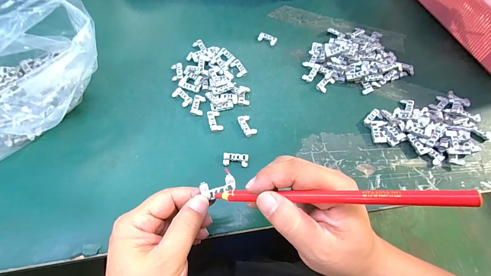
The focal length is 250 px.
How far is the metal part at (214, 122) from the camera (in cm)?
32.8
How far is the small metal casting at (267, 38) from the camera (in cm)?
40.5
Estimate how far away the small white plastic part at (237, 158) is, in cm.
30.1
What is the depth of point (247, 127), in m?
0.324
